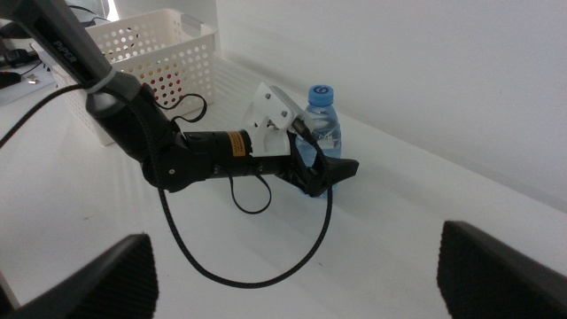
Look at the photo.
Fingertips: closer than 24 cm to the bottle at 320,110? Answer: Nope.
